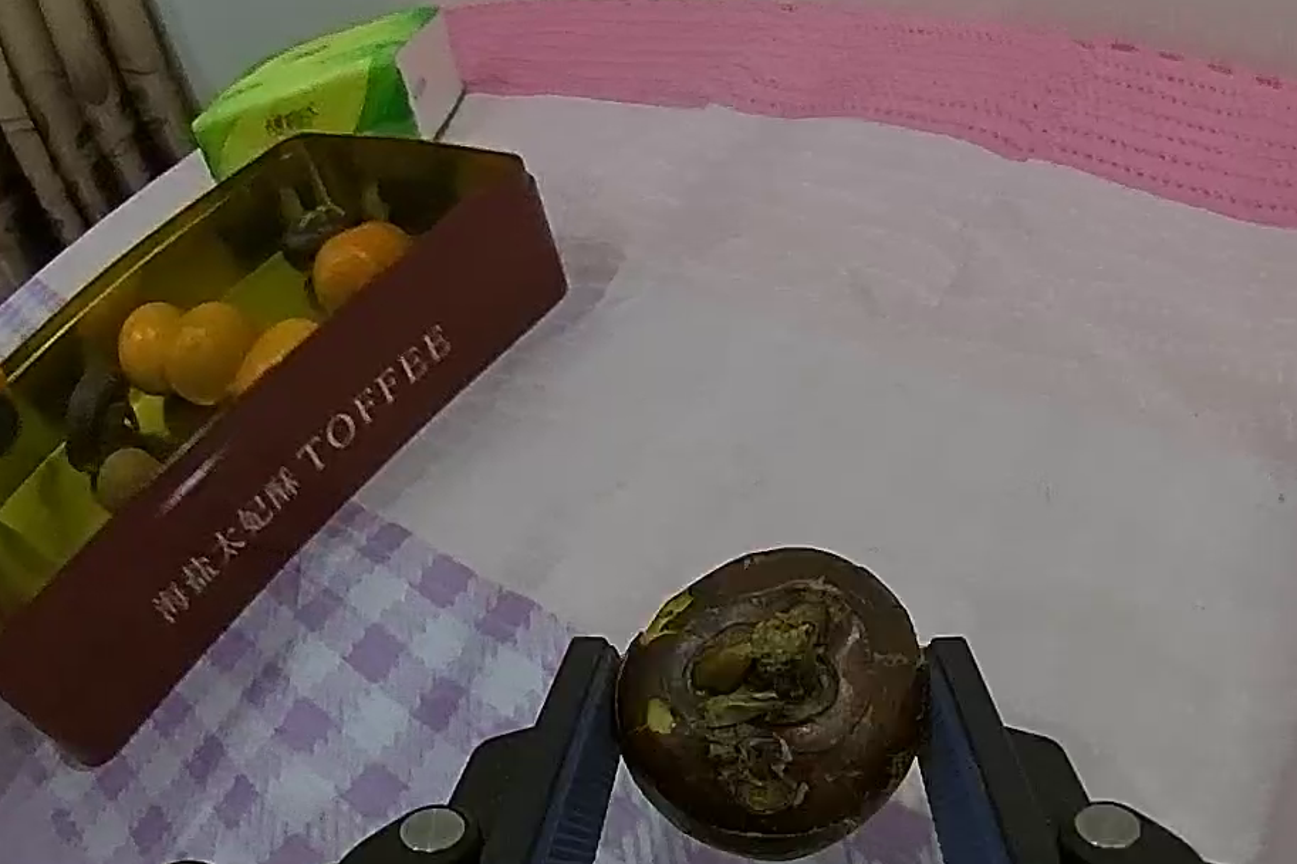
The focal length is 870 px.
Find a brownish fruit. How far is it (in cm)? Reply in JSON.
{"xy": [769, 701], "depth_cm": 9.9}
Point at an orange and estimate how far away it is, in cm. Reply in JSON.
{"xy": [358, 252], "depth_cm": 28.0}
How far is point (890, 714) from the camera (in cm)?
10.1
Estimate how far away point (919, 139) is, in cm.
34.3
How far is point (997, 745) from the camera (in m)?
0.088
